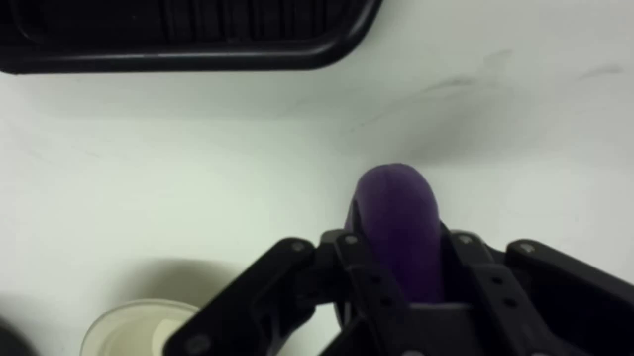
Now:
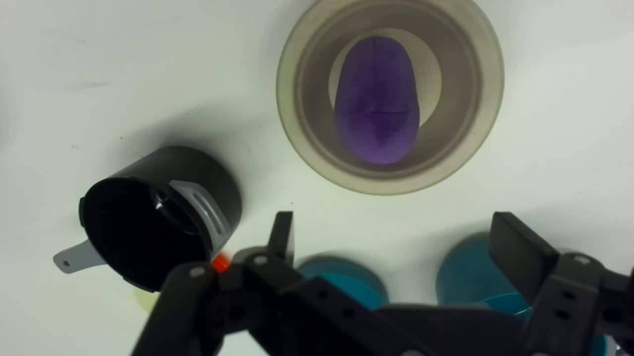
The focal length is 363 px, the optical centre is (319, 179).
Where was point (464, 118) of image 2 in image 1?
out of view
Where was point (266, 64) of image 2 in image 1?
[90, 291]
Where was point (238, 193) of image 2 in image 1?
out of view
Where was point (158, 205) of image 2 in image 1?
out of view
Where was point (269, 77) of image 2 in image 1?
[90, 302]
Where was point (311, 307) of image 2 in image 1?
on the gripper
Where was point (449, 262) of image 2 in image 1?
out of view
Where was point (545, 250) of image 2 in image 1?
on the gripper
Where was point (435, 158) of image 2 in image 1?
out of view
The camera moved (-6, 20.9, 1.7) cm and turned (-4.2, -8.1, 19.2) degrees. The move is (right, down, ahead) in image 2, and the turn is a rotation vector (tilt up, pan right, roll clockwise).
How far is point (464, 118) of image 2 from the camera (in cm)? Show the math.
In image 1: out of view, so can't triangulate
Estimated depth ≈ 26.2 cm
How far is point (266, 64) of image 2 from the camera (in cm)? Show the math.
In image 1: (90, 291)
Lens distortion: small
Corrected for the turn = (90, 291) rotated by (4.2, 8.1, -19.2) degrees = (200, 311)
Parallax in y = 311 − 64 = 247 px
Pixels from centre = 311 − 179 = 132 px
Depth = (focal length × move down − pixels from centre × move ahead) ÷ parallax = (363 × 20.9 − 132 × 1.7) ÷ 247 = (7586.7 − 224.4) ÷ 247 = 7362.3 ÷ 247 = 29.8 cm
